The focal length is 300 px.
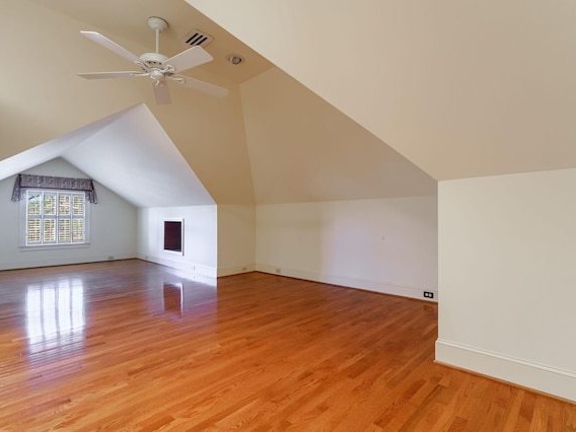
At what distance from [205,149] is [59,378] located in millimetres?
3437

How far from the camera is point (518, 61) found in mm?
1477

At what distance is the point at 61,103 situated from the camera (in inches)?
135

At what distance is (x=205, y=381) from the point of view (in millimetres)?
2205

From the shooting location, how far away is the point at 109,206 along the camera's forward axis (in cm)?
857

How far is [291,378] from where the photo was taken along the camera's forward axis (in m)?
2.22

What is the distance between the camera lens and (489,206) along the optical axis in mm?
2227

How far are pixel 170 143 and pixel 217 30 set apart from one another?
6.63 feet

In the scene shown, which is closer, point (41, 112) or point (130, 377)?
point (130, 377)

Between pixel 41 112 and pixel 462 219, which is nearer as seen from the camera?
pixel 462 219

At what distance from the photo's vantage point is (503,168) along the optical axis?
211 cm

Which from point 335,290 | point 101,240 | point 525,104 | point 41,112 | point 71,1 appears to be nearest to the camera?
point 525,104

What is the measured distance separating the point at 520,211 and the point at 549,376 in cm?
112

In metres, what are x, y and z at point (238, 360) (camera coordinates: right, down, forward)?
(-0.41, 1.21, 2.53)

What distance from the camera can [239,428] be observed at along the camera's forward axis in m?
1.70

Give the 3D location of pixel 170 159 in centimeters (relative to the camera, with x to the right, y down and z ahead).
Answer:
(-195, -94, 510)

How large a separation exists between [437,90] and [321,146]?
2.50 meters

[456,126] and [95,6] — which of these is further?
[95,6]

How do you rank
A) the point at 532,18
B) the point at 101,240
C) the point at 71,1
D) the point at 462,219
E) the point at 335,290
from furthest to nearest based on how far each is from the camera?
the point at 101,240 > the point at 335,290 > the point at 71,1 > the point at 462,219 > the point at 532,18

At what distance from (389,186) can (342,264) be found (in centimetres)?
165

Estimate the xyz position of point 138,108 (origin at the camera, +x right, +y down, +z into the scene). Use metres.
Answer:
(-1.96, -1.42, 4.02)

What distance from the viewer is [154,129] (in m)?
4.40

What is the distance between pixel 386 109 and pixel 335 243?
348 centimetres
